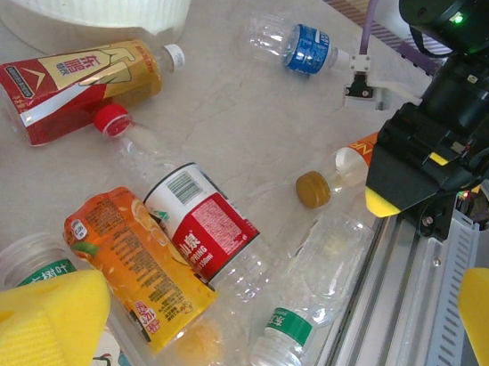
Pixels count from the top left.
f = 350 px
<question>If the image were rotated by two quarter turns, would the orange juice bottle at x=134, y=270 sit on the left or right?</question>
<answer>Right</answer>
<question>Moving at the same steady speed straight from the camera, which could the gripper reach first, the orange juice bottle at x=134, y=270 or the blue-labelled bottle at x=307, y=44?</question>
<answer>The orange juice bottle</answer>
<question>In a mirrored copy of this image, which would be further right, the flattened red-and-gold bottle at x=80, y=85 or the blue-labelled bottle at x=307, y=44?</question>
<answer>The flattened red-and-gold bottle</answer>
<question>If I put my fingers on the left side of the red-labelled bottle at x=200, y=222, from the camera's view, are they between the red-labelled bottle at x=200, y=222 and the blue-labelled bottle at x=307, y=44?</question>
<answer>No</answer>
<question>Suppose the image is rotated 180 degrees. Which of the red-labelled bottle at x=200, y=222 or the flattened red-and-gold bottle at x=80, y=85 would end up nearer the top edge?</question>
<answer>The red-labelled bottle</answer>
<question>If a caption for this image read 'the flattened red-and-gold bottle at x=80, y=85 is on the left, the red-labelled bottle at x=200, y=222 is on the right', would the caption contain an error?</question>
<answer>No</answer>
